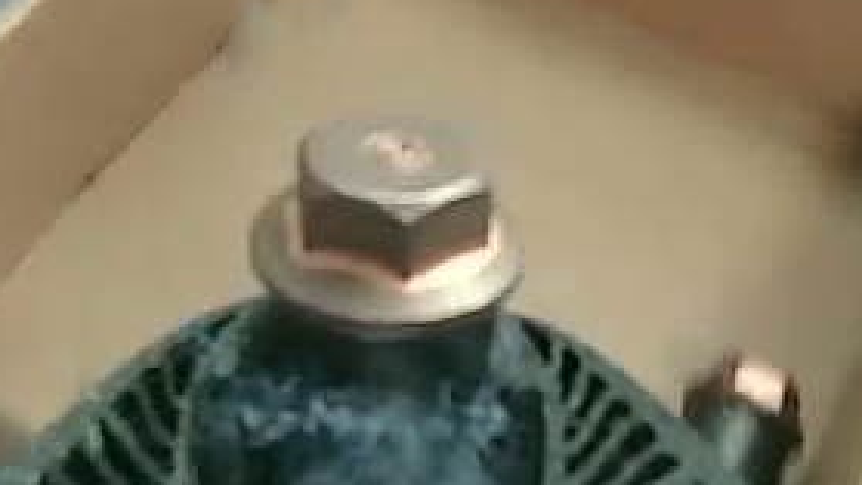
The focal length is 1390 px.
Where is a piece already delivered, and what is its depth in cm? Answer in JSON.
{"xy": [743, 400], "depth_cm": 22.3}
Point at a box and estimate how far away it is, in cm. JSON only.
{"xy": [72, 20], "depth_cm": 23.6}
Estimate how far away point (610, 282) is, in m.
0.256
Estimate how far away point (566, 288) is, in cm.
25.5
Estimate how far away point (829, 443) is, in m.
0.227
